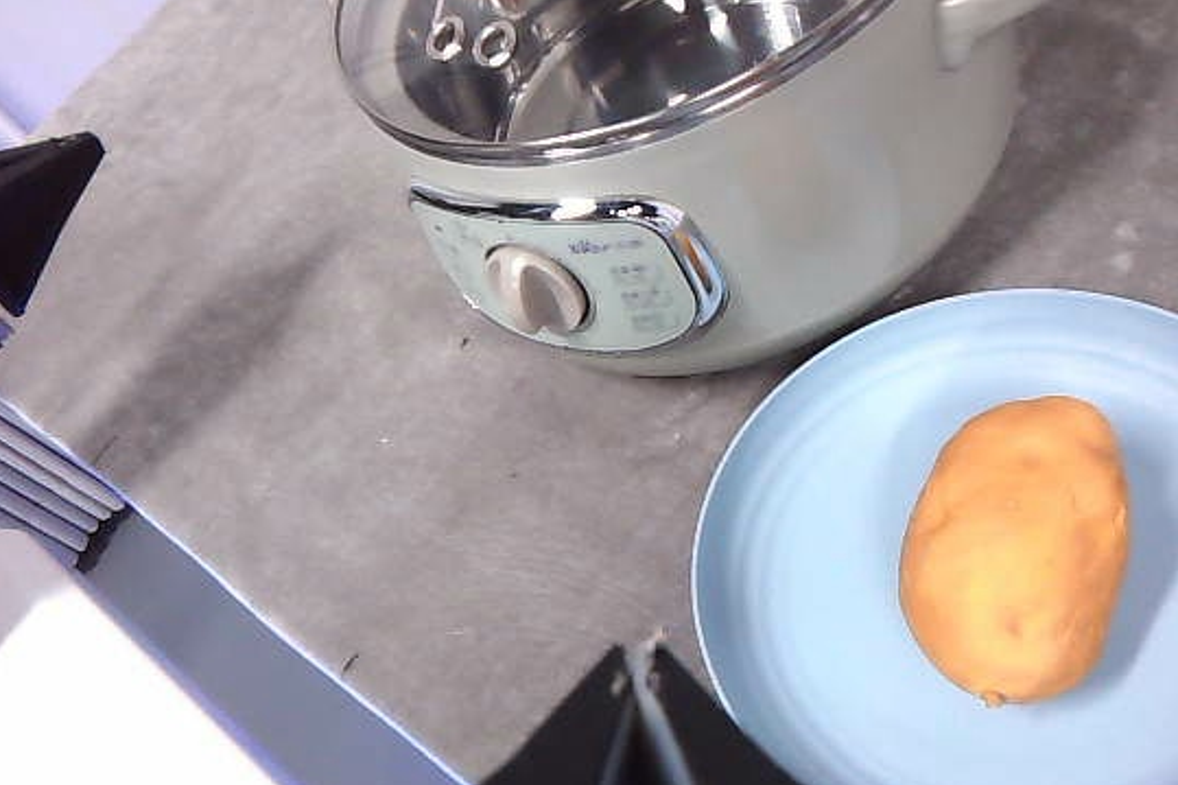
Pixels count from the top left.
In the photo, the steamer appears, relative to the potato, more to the left.
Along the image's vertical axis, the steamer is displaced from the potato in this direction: up.
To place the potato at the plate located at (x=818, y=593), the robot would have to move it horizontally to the left in the image.
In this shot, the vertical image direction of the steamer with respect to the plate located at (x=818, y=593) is up.
